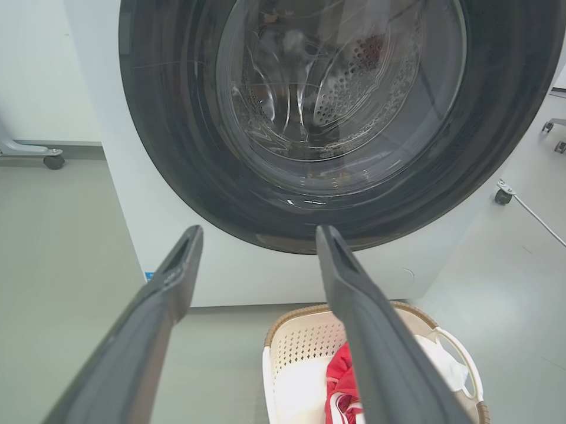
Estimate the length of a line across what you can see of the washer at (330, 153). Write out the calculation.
Real span ≈ 54.9 cm
Edges: (106, 153), (509, 153)
Apparent span = 509 - 106 = 403 px
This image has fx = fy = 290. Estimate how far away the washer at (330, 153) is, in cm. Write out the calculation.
Distance = focal length · real span / apparent span = 290 · 54.9 / 403 = 39.5 cm
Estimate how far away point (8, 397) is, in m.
0.451
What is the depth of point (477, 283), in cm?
77.6
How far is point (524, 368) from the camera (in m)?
0.604
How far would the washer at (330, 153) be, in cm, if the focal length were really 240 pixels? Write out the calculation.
Distance = focal length · real span / apparent span = 240 · 54.9 / 403 = 32.7 cm
